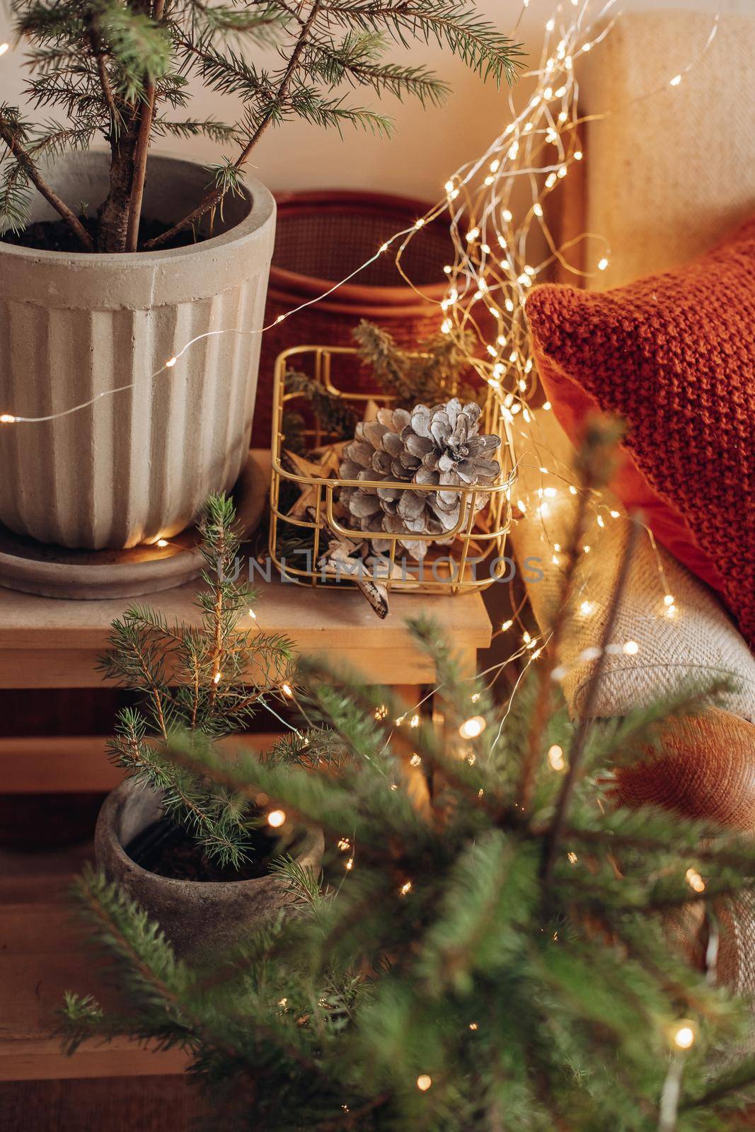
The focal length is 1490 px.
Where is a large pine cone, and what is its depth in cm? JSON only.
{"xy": [419, 463], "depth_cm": 120.6}
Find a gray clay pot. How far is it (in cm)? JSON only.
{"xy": [187, 899], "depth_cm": 110.3}
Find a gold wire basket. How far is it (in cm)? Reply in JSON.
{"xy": [324, 494], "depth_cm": 128.0}
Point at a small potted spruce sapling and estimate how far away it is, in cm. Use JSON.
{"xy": [180, 805], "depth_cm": 111.5}
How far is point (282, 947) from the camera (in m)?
0.863
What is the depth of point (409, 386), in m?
1.357
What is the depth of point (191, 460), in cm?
119.8
